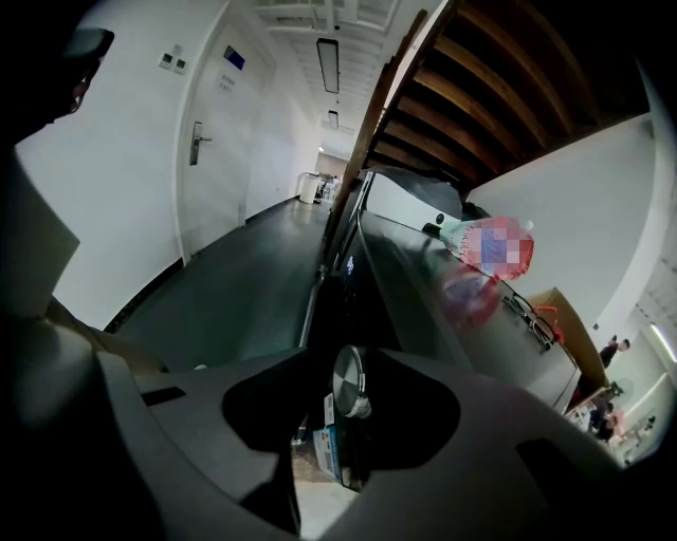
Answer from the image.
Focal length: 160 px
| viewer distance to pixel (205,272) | 113.1 centimeters |
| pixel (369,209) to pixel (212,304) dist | 117.9 centimeters |
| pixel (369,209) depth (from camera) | 79.0 centimeters |
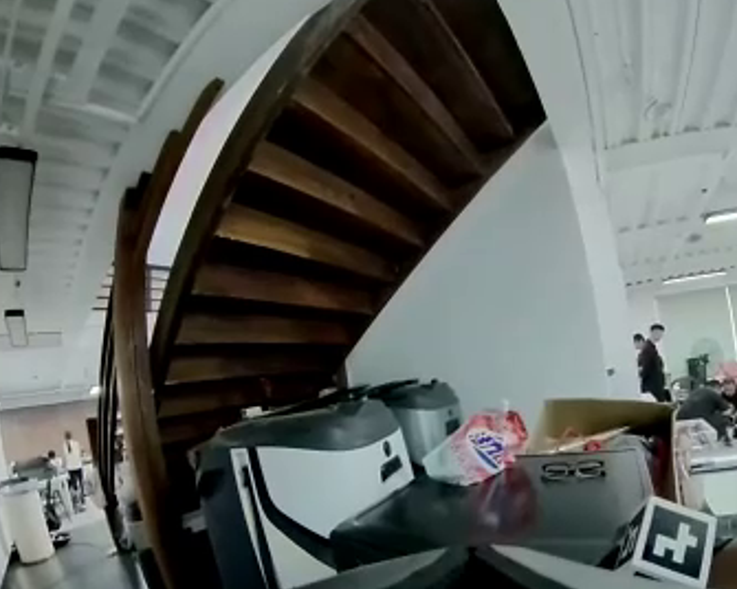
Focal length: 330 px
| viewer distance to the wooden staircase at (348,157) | 148.7 centimeters |
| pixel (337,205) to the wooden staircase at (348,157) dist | 21.1 centimeters |
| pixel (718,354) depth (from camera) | 355.0 centimeters |
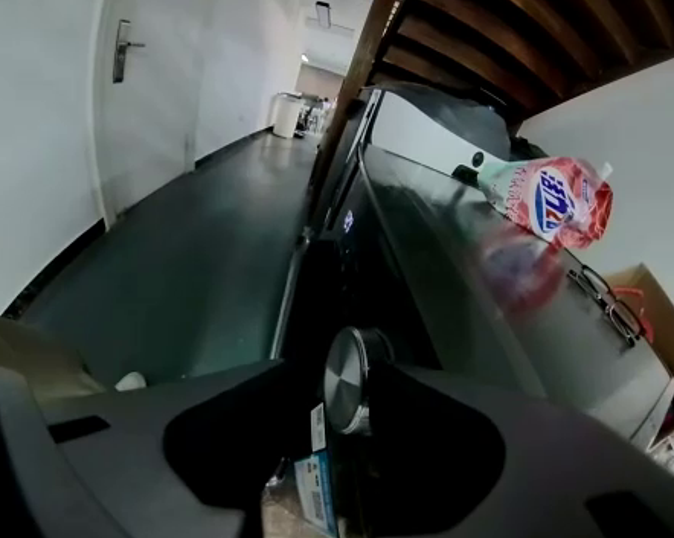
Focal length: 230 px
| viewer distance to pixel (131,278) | 90.9 centimeters |
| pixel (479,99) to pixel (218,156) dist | 266.4 centimeters |
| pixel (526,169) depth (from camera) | 36.1 centimeters |
